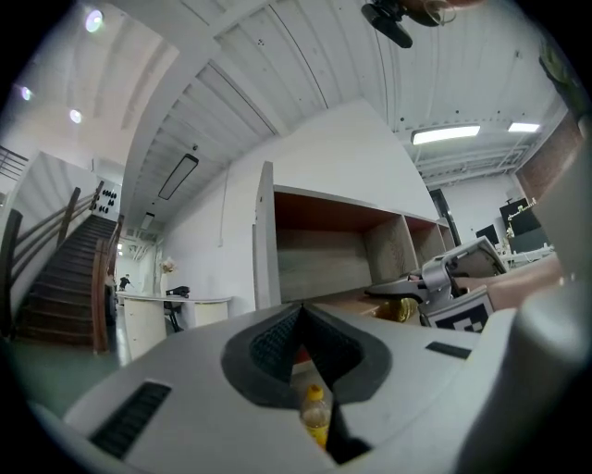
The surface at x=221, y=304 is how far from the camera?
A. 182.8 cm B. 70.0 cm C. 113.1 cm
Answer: C. 113.1 cm
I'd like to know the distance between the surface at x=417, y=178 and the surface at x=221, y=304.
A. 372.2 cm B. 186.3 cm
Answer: B. 186.3 cm
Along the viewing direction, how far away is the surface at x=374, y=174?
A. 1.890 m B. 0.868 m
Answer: B. 0.868 m
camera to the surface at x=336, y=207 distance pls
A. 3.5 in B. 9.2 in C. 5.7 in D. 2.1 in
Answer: B. 9.2 in
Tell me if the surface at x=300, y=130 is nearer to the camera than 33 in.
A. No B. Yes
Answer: A. No
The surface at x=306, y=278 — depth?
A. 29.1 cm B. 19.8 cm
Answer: A. 29.1 cm
